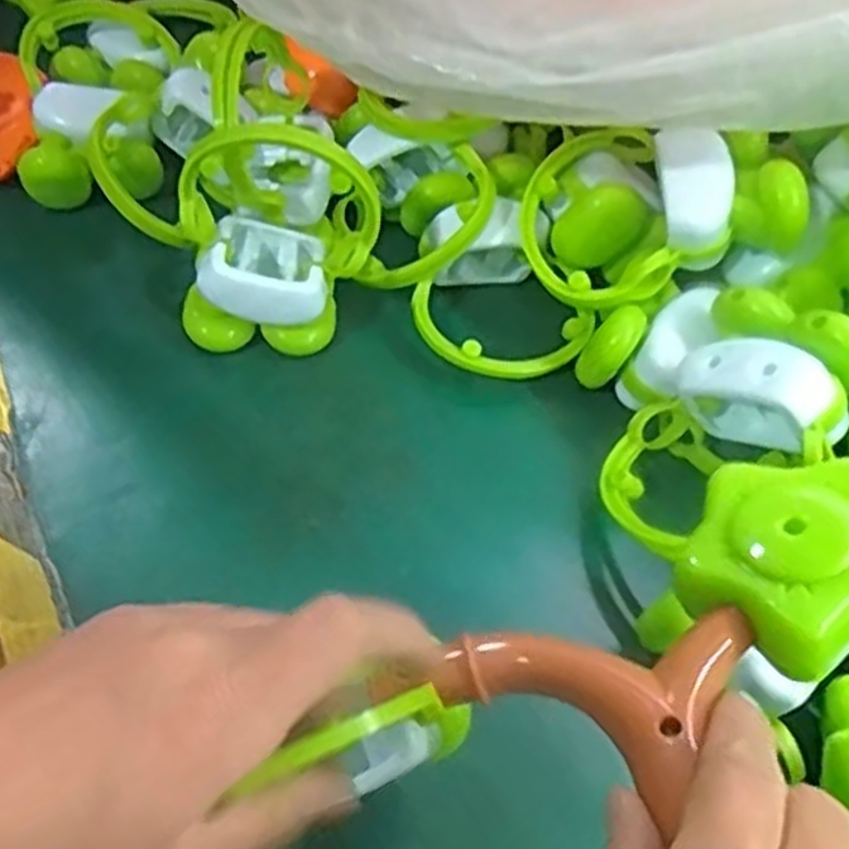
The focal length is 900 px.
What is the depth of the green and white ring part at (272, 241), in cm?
47.0
